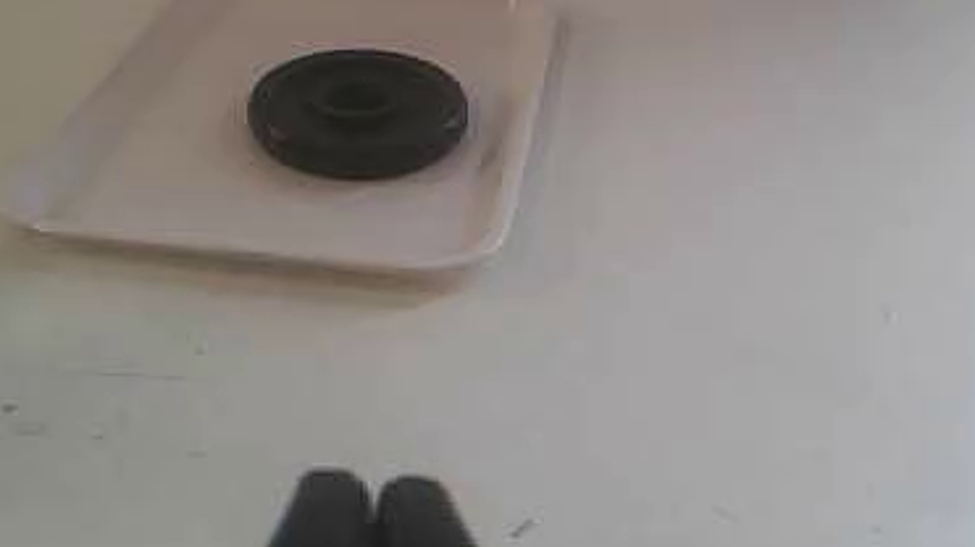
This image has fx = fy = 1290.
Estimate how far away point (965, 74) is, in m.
0.587
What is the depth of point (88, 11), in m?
0.675
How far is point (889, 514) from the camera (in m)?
0.365
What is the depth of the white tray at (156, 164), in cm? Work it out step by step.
Actual size: about 19.7 cm
Edge pixels: (94, 92), (528, 138)
Size in the image = sqrt((528 - 94)^2 + (138 - 92)^2) = 436 px
Depth = focal length * actual size / size in the image = 1290 * 19.7 / 436 = 58.3 cm
